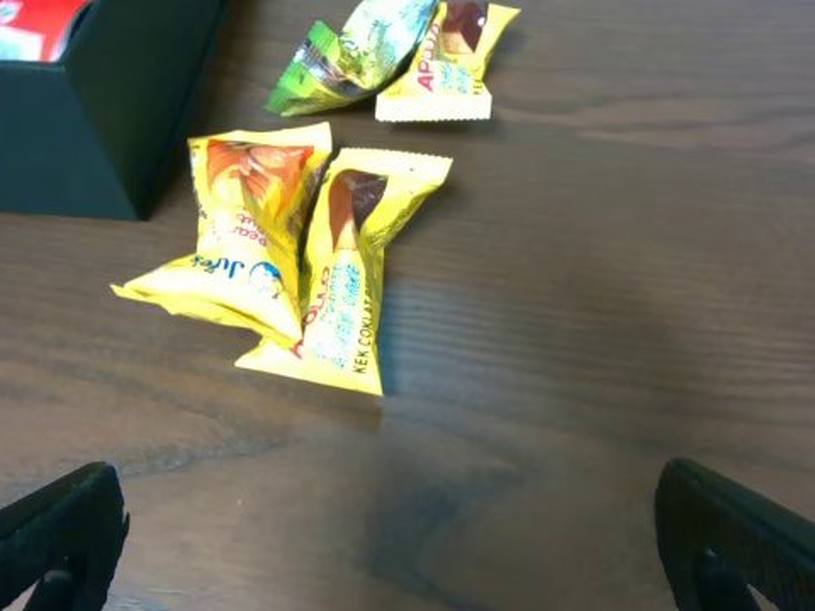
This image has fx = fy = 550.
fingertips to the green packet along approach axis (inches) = 8
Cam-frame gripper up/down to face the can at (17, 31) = up
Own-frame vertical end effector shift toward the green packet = up
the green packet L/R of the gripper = left
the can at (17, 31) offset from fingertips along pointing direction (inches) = 6
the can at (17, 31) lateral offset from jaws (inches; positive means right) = -5
